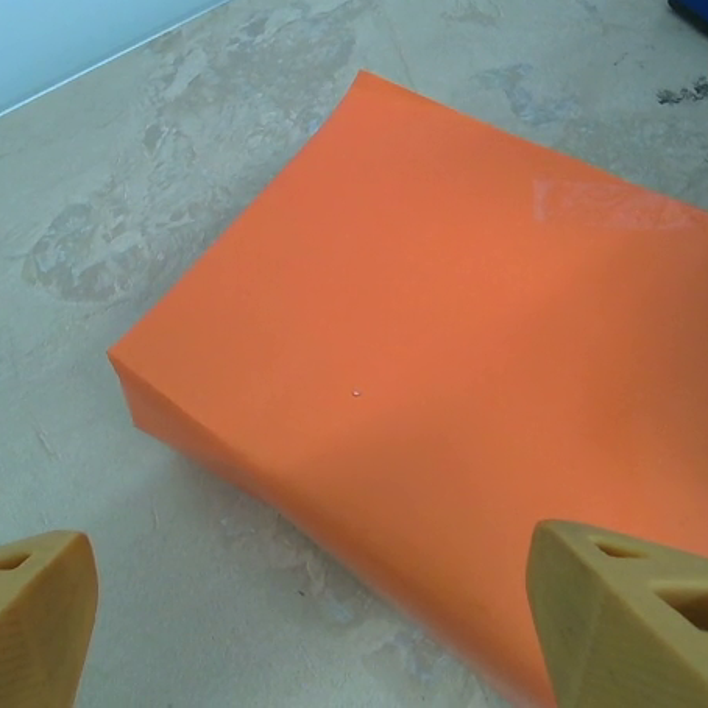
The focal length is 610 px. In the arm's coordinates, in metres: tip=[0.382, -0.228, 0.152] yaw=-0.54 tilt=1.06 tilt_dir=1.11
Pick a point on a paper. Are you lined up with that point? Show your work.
Paper: at (432, 381)
Where the gripper would land if lowered vertically: (360, 654)
Offset right in the picture ≈ 0.028 m
Offset up in the picture ≈ 0.062 m
Picture right, in the arm's axes = (cos(yaw), sin(yaw)) = (cos(-0.54), sin(-0.54)) = (0.858, -0.514)
Picture up, in the arm's axes = (-sin(yaw), cos(yaw)) = (0.514, 0.858)
Move = offset right × picture right + offset up × picture up = 0.028 × (0.858, -0.514) + 0.062 × (0.514, 0.858) = (0.056, 0.039) m
New position = tip + move = (0.382, -0.228) + (0.056, 0.039) = (0.438, -0.189) m
Length of the move = √(0.056² + 0.039²) = 0.068 m
Lined up (within 0.02 m)? 0.068 ≥ 0.02, so no
